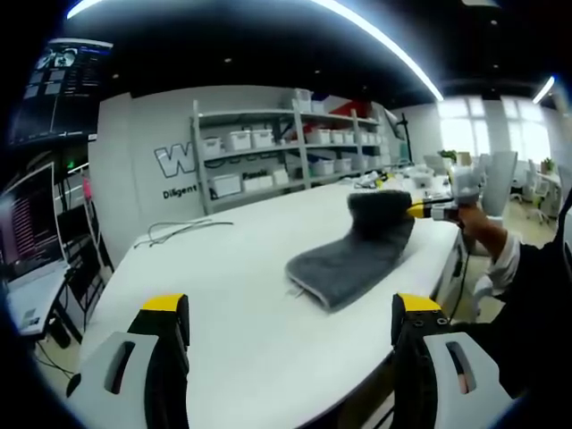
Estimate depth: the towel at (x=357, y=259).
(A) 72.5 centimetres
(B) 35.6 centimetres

(B)

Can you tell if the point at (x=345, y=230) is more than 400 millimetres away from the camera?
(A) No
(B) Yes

(B)

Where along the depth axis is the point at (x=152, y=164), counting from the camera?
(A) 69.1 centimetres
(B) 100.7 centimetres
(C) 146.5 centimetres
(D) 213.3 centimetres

(D)

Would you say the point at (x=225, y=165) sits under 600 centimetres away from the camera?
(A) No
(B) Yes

(B)

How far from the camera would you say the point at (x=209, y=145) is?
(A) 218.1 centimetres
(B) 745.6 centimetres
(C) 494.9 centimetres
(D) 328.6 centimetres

(A)

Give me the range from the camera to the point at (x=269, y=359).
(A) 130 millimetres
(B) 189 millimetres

(B)

